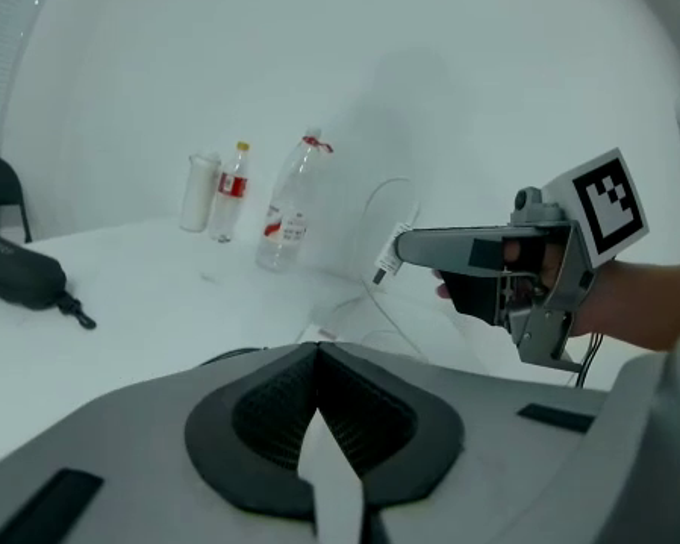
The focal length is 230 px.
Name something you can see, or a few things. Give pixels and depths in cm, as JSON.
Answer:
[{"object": "charger", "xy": [389, 256], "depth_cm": 20.6}]

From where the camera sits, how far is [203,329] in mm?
264

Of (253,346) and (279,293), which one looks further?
(279,293)

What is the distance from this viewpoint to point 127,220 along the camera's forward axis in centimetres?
53.9

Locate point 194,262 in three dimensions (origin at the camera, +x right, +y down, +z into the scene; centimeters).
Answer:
(-27.7, -1.0, 38.7)

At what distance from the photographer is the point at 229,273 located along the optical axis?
41.1 centimetres

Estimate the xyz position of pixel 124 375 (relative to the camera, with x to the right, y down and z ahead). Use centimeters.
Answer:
(-19.8, 10.8, 15.9)

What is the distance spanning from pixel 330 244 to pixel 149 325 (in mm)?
426

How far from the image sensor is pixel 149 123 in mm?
439

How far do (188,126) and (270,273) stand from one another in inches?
18.21

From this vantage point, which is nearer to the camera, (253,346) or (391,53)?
(253,346)

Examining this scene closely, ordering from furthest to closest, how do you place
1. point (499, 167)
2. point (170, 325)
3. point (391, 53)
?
point (499, 167)
point (391, 53)
point (170, 325)

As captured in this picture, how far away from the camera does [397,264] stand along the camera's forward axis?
0.21m

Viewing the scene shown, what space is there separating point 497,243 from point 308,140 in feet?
1.30

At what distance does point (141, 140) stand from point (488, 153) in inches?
38.18

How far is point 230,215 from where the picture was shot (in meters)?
0.51

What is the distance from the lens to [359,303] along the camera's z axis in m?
0.51

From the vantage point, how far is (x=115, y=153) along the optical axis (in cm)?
46.3
